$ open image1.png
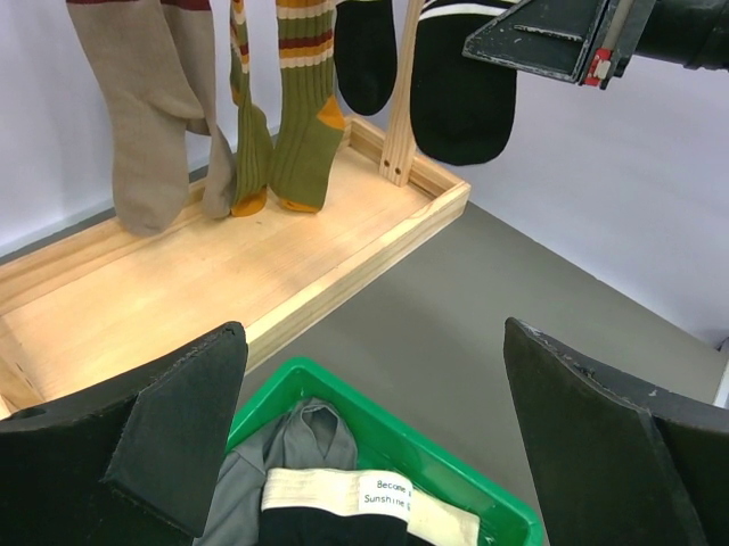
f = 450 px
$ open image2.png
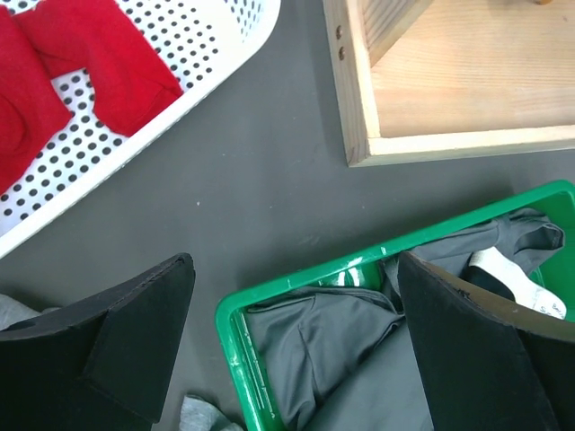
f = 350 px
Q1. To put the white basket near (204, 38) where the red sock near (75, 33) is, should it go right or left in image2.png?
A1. left

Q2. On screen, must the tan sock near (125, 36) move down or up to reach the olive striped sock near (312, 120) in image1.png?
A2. down

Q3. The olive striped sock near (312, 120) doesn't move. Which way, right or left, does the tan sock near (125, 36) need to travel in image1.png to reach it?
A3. right

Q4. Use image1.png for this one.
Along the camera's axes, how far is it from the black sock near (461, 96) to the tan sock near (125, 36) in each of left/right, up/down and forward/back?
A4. left: 0.287 m, then up: 0.081 m, then forward: 0.068 m

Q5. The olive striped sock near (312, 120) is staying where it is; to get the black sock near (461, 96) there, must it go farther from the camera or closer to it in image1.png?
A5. farther

